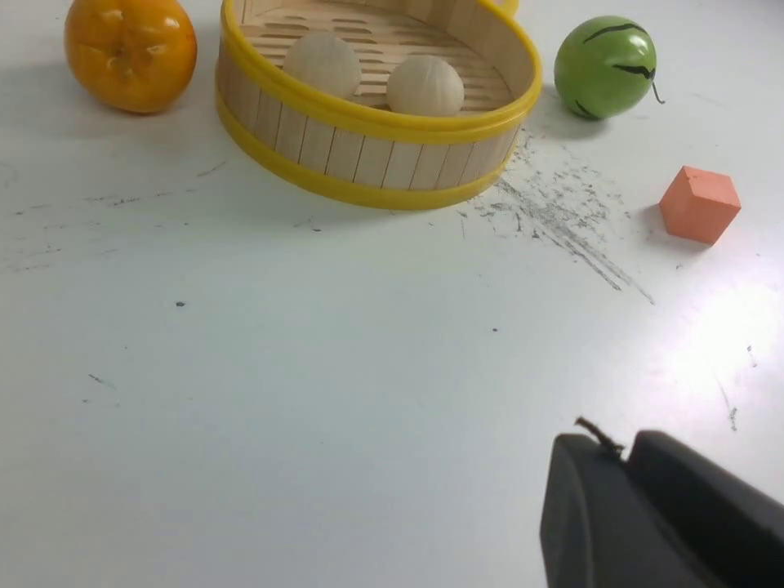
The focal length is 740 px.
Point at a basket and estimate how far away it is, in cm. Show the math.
Position in the image: (379, 158)
Edge pixels: (216, 104), (533, 104)
Size in pixels = 533 − 216 = 317 px
Physical size ≈ 20.9 cm
Distance = focal length × physical size / size in pixels = 740 × 20.9 / 317 = 48.8 cm
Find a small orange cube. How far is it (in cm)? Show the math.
Position in the image: (699, 202)
Edge pixels: (691, 239), (709, 171)
Size in pixels = √((709 − 691)² + (239 − 171)²) = 70 px
Physical size ≈ 4.7 cm
Distance = focal length × physical size / size in pixels = 740 × 4.7 / 70 = 49.7 cm
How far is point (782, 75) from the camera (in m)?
0.736
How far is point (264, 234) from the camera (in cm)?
43.9
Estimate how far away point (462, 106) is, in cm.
49.8
